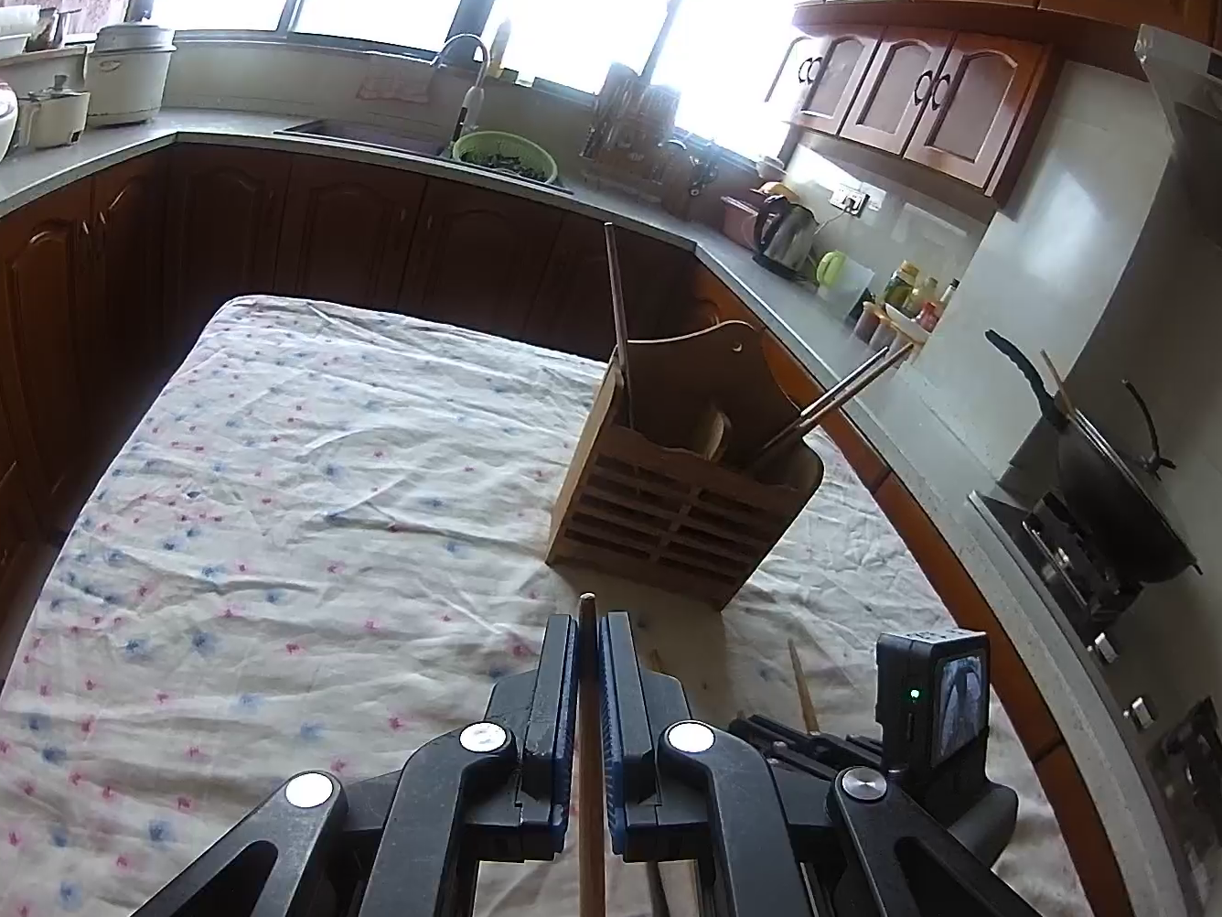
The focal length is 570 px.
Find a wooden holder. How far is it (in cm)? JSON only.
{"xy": [680, 494], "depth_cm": 34.7}
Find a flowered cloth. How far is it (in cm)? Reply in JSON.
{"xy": [289, 527], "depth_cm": 32.3}
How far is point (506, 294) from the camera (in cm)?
140.6
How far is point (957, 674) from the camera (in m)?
0.198
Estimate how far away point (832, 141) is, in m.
1.504
